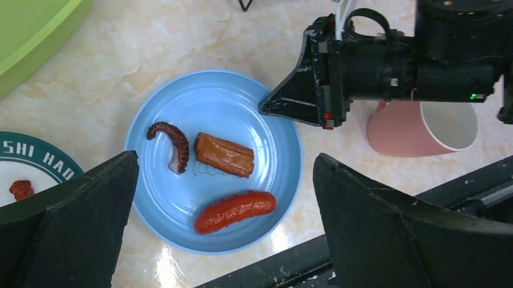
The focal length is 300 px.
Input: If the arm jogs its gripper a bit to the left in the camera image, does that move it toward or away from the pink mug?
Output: Away from
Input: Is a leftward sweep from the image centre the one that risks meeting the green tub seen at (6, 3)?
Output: Yes
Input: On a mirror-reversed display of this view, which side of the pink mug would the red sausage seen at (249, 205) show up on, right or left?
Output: Right
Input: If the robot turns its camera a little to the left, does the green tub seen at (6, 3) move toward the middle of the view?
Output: Yes
